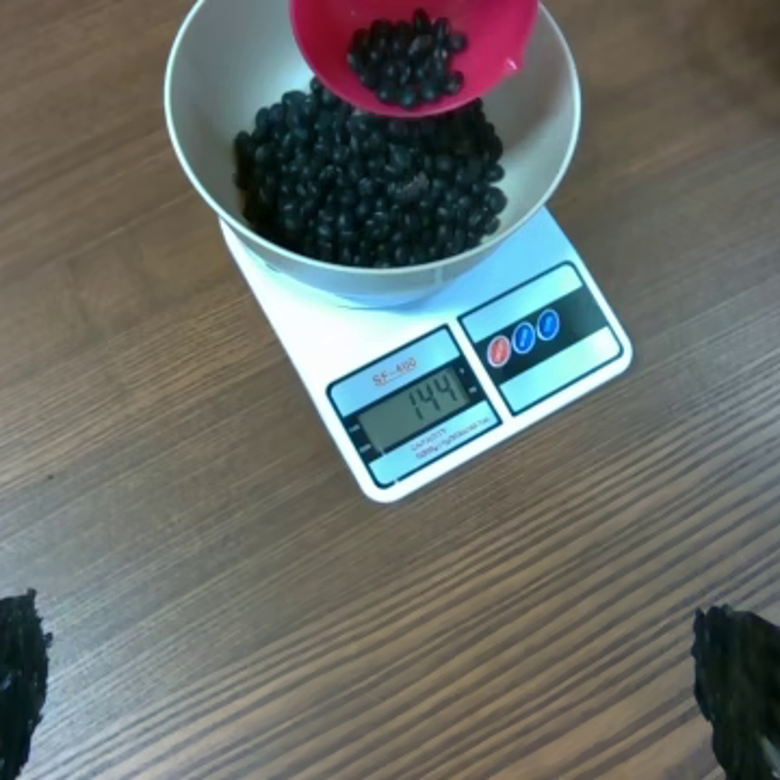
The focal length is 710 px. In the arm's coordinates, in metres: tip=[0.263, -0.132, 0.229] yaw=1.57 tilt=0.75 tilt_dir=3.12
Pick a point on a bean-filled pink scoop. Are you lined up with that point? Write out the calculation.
Bean-filled pink scoop: at (432, 50)
Where the gripper would land if lowered vertically: (374, 613)
Gap right in the picture ≈ 0.020 m
Gap up in the picture ≈ 0.215 m
Picture right, in the arm's axes = (cos(yaw), sin(yaw)) = (cos(1.57), sin(1.57)) = (0.001, 1.000)
Picture up, in the arm's axes = (-sin(yaw), cos(yaw)) = (-1.000, 0.001)
Move = gap right * picture right + gap up * picture up = 0.020 * (0.001, 1.000) + 0.215 * (-1.000, 0.001) = (-0.215, 0.020) m
Target = tip + move = (0.263, -0.132) + (-0.215, 0.020) = (0.048, -0.112) m
Length of the move = sqrt((-0.215)^2 + 0.020^2) = 0.216 m
Lined up (within 0.02 m)? 0.216 >= 0.02, so no
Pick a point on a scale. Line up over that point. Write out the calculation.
Scale: at (440, 371)
Where the gripper would land if lowered vertically: (374, 613)
Gap right in the picture ≈ 0.031 m
Gap up in the picture ≈ 0.110 m
Picture right, in the arm's axes = (cos(yaw), sin(yaw)) = (cos(1.57), sin(1.57)) = (0.001, 1.000)
Picture up, in the arm's axes = (-sin(yaw), cos(yaw)) = (-1.000, 0.001)
Move = gap right * picture right + gap up * picture up = 0.031 * (0.001, 1.000) + 0.110 * (-1.000, 0.001) = (-0.110, 0.031) m
Target = tip + move = (0.263, -0.132) + (-0.110, 0.031) = (0.153, -0.101) m
Length of the move = sqrt((-0.110)^2 + 0.031^2) = 0.114 m
Lined up before moving (within 0.02 m)? 0.114 >= 0.02, so no
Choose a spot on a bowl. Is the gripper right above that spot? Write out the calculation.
Bowl: at (239, 66)
Where the gripper would land if lowered vertically: (374, 613)
Gap right in the picture ≈ -0.064 m
Gap up in the picture ≈ 0.237 m
Picture right, in the arm's axes = (cos(yaw), sin(yaw)) = (cos(1.57), sin(1.57)) = (0.001, 1.000)
Picture up, in the arm's axes = (-sin(yaw), cos(yaw)) = (-1.000, 0.001)
Move = gap right * picture right + gap up * picture up = -0.064 * (0.001, 1.000) + 0.237 * (-1.000, 0.001) = (-0.237, -0.064) m
Target = tip + move = (0.263, -0.132) + (-0.237, -0.064) = (0.026, -0.196) m
Length of the move = sqrt((-0.237)^2 + (-0.064)^2) = 0.245 m
Lined up (within 0.02 m)? 0.245 >= 0.02, so no
